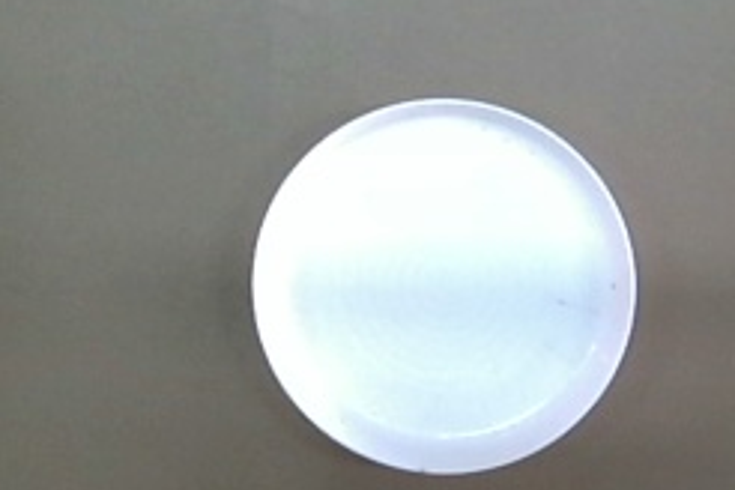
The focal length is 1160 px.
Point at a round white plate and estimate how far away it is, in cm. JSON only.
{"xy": [443, 255], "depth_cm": 57.4}
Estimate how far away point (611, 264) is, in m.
0.571
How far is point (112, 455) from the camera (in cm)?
59.2
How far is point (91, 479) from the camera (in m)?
0.594
